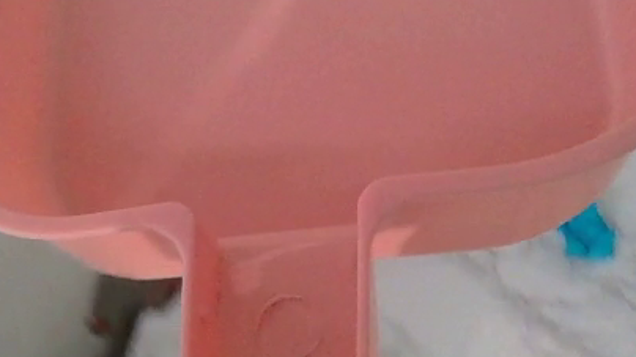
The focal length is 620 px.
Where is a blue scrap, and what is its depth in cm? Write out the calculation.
Position in the image: (591, 238)
Endpoints: (567, 255), (609, 226)
Size in the image = sqrt((609 - 567)**2 + (255 - 226)**2) = 51 px
Real size ~ 3.7 cm
Distance = focal length * real size / size in the image = 620 * 3.7 / 51 = 45.0 cm
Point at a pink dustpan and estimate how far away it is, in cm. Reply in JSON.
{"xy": [258, 74], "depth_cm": 14.6}
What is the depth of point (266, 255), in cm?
9.0
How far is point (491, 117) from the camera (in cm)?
12.7
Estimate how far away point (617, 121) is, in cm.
11.6
